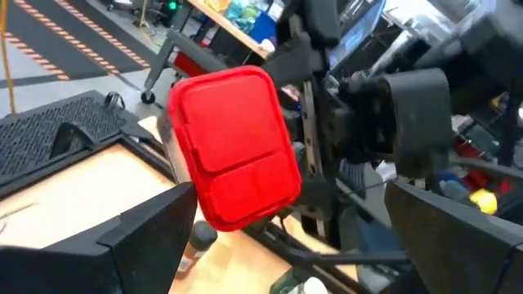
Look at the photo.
From the image, the width of the lid at pixel 227,123 is estimated at 46 millimetres.
Between the brown jar and the lid at pixel 227,123, the lens is nearest to the lid.
distance from the brown jar at pixel 204,233 to the lid at pixel 227,123 is roughly 342 millimetres
The true length of the lid at pixel 227,123, not its pixel size, is 65 millimetres.
